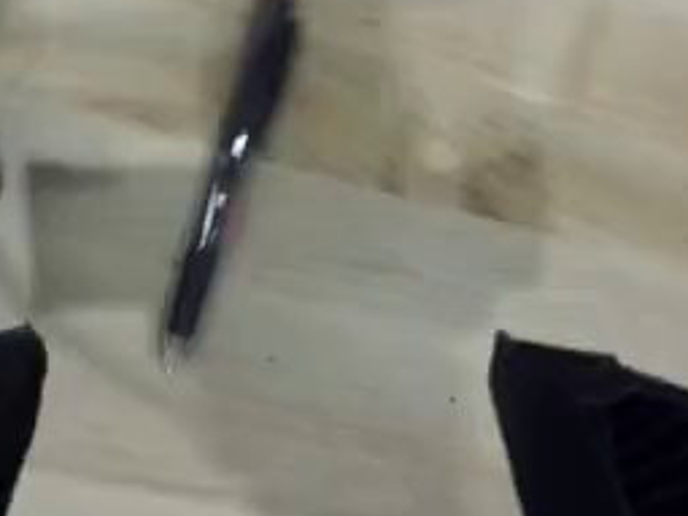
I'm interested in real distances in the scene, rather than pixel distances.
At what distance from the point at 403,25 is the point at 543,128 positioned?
0.220ft

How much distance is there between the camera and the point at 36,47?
0.333 m

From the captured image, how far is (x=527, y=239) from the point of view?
1.278ft

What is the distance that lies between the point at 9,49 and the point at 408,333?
18.1 cm

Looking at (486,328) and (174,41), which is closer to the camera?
(174,41)

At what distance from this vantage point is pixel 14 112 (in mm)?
336

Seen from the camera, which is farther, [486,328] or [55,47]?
[486,328]

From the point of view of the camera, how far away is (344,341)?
383 millimetres

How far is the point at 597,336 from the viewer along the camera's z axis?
1.333 feet

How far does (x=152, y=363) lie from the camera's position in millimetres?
369

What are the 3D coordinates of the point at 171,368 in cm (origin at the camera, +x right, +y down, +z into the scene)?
(-6.6, 4.2, 37.1)

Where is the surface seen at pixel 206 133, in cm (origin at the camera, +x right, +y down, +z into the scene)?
(-5.0, -4.5, 35.3)

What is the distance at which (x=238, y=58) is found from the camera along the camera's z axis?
1.143ft

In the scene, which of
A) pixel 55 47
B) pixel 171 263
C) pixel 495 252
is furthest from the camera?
pixel 495 252

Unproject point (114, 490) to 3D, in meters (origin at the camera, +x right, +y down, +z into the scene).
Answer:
(-0.090, 0.091, 0.378)

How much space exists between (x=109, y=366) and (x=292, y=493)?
3.59 inches

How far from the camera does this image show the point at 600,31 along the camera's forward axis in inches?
14.79

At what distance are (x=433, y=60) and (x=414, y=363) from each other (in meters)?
0.116

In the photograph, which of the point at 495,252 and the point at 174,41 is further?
the point at 495,252

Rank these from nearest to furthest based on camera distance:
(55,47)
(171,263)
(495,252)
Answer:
(55,47) < (171,263) < (495,252)

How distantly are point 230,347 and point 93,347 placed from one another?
0.170 ft

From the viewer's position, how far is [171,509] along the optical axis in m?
0.385

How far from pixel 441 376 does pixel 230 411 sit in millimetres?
85
